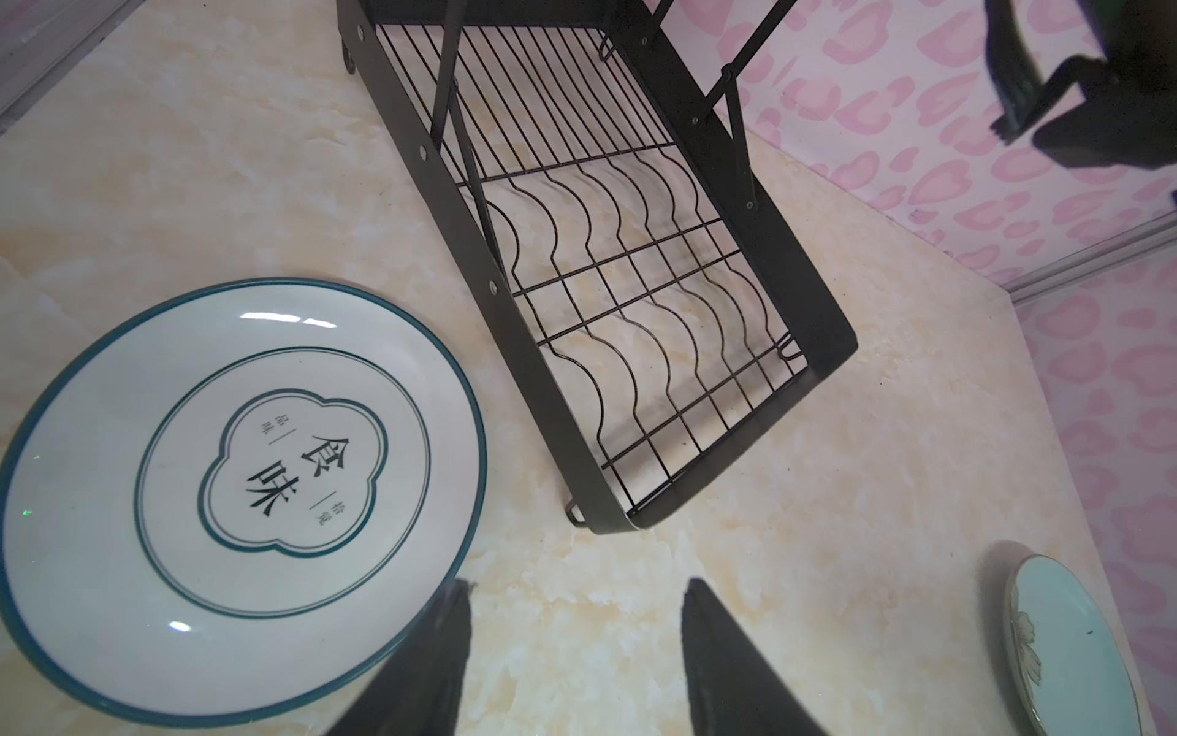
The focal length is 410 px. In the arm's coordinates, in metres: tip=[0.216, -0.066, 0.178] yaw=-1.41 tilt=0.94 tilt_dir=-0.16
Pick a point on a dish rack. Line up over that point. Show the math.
Dish rack: at (668, 323)
Going straight down, the gripper lands at: (451, 579)
Gap right in the image ≈ 0.166 m
Gap up in the image ≈ 0.189 m
Image right, in the arm's axes = (cos(yaw), sin(yaw)) = (cos(-1.41), sin(-1.41)) = (0.160, -0.987)
Image up, in the arm's axes = (-sin(yaw), cos(yaw)) = (0.987, 0.160)
Move = gap right × image right + gap up × image up = 0.166 × (0.160, -0.987) + 0.189 × (0.987, 0.160) = (0.213, -0.134) m
New position = tip + move = (0.216, -0.066) + (0.213, -0.134) = (0.429, -0.200) m
Length of the move = √(0.213² + (-0.134)²) = 0.252 m
Lined up to begin with (within 0.02 m)? 0.252 ≥ 0.02, so no
